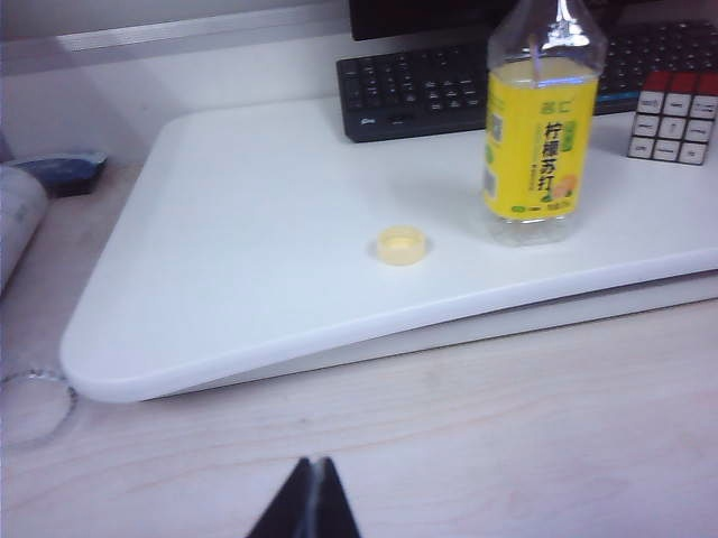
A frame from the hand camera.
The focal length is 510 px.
Can you tell how far the pale wood-grain table seen at (504, 426) is from the camera? Report lengths in inches. A rough figure will do. Answer: 12
Need to know the nearer one: point (445, 204) or the raised white shelf board seen at (223, 280). Answer: raised white shelf board seen at (223, 280)
Compute the depth of point (392, 443) in camera coordinates. Report lengths in inches. A rough figure will do. Answer: 11
point (553, 52) vs point (579, 223), which is further away Answer: point (579, 223)
Please determine how far apart the raised white shelf board seen at (223, 280) and the pale wood-grain table seen at (504, 426) are. Report lengths in inches. A rough figure will do. Answer: 8
